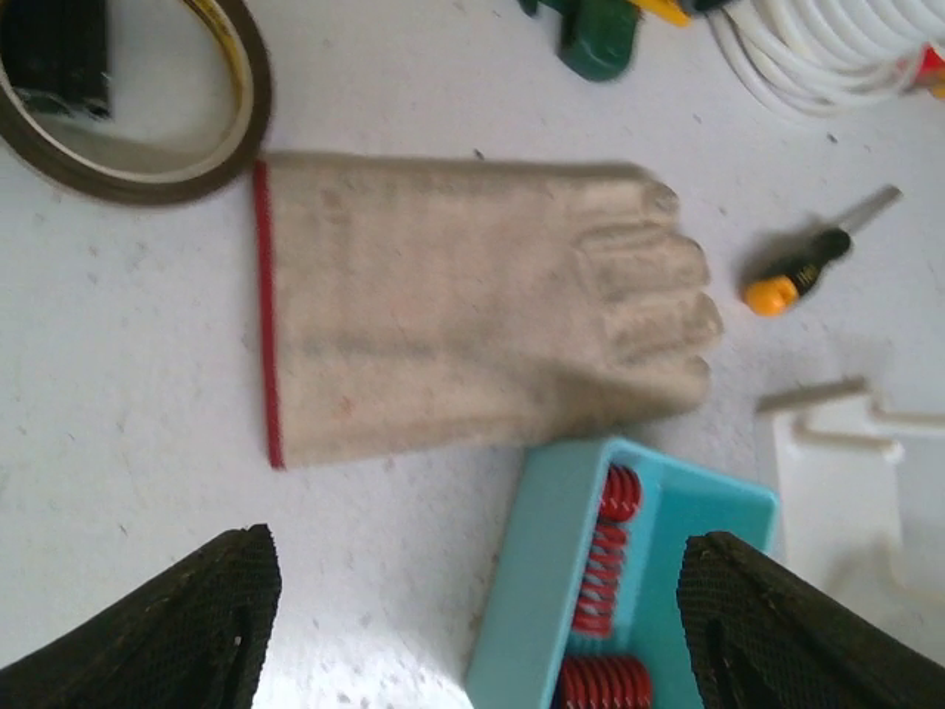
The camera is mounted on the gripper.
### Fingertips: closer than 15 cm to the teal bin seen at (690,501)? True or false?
False.

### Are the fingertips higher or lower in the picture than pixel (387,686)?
Higher.

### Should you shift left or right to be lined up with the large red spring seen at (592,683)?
Right.

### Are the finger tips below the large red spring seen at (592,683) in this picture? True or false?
False.

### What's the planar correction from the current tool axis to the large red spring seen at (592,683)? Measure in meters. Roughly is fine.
Right by 0.05 m, down by 0.19 m.

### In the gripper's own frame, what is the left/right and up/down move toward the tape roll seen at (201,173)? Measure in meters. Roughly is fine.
Left by 0.11 m, up by 0.04 m.

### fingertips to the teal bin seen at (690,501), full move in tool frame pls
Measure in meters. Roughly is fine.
Right by 0.11 m, down by 0.13 m, forward by 0.18 m.

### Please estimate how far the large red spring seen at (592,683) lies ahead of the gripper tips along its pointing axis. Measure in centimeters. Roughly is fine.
About 11 cm.

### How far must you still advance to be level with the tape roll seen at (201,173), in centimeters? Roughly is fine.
About 16 cm.

